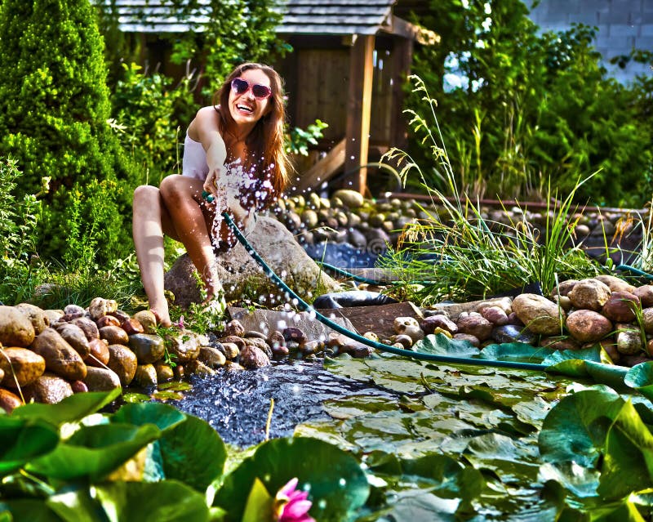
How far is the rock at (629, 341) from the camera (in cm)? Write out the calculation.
Opposite edges: (629, 324), (629, 355)
Actual size: about 14.3 cm
Size in pixels = 355 - 324 = 31 px
Focal length: about 740 px
Distance = focal length * actual size / size in pixels = 740 * 14.3 / 31 = 341.4 cm
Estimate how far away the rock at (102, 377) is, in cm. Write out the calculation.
Opposite edges: (83, 380), (121, 385)
Actual size: about 13.1 cm
Size in pixels = sqrt((121 - 83)^2 + (385 - 380)^2) = 38 px
Distance = focal length * actual size / size in pixels = 740 * 13.1 / 38 = 255.1 cm
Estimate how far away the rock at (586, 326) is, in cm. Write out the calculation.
Opposite edges: (566, 326), (613, 326)
Actual size: about 22.2 cm
Size in pixels = 613 - 566 = 47 px
Distance = focal length * actual size / size in pixels = 740 * 22.2 / 47 = 349.5 cm
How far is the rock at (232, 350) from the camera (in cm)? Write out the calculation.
Opposite edges: (221, 343), (237, 358)
Actual size: about 9.6 cm
Size in pixels = sqrt((237 - 221)^2 + (358 - 343)^2) = 22 px
Distance = focal length * actual size / size in pixels = 740 * 9.6 / 22 = 322.9 cm
